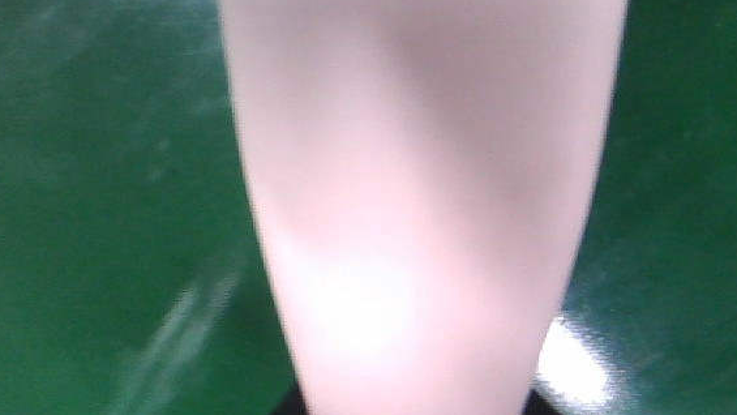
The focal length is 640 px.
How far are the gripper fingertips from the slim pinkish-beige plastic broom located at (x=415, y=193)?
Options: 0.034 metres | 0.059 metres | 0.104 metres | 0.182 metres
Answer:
0.059 metres
